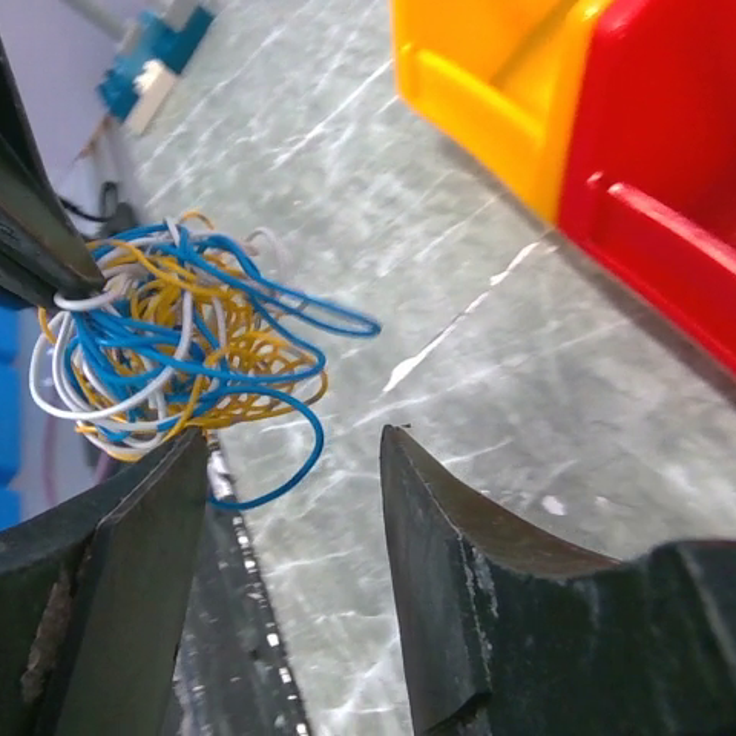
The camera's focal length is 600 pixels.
Work out how far left or right the yellow bin seen at x=492, y=46 is from the claw.
right: 0.084 m
Along the approach vector, what's the offset from the TCP to the red bin seen at x=680, y=169?
0.084 m
How far to go forward till I'm level with the yellow bin seen at x=492, y=46?
0.203 m
With respect to the gripper, is the red bin seen at x=680, y=169 located on the left or on the right?
right
